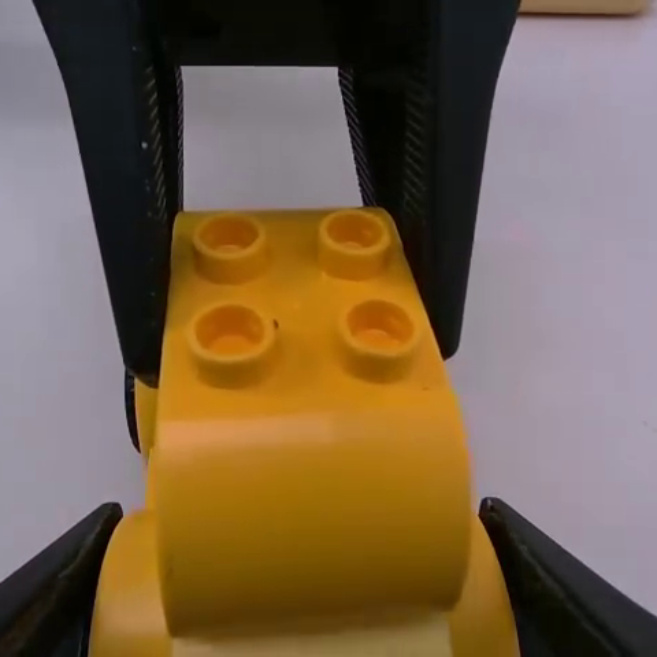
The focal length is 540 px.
What's the actual width across the yellow block at (308,489)? -> 3.4 cm.
What is the longest dimension of the yellow block at (308,489)? -> 5.6 cm.
what depth is the yellow block at (308,489) at -> 5.7 cm.
